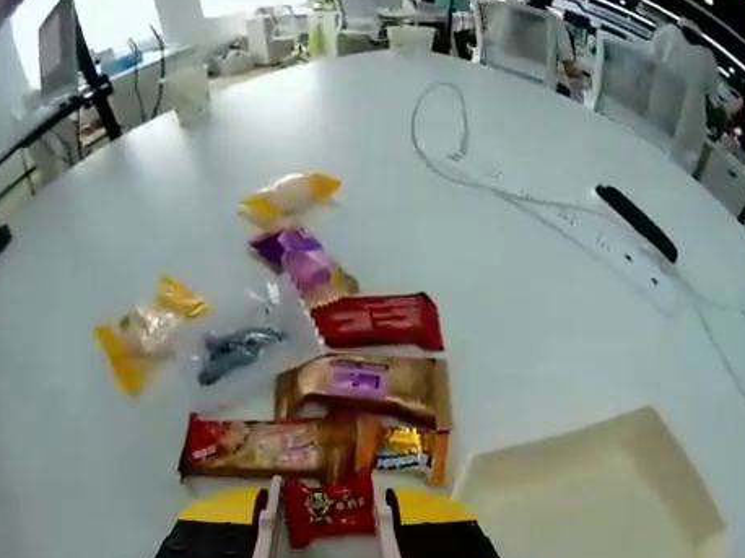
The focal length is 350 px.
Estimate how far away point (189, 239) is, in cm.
25.3
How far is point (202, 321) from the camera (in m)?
0.191
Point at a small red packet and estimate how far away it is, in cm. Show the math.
Pixel: (357, 321)
Endpoints: (316, 322), (438, 322)
Size in pixels = 438 - 316 = 122 px
Physical size ~ 6.8 cm
Depth = focal length * physical size / size in pixels = 350 * 6.8 / 122 = 19.5 cm
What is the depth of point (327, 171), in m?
0.294
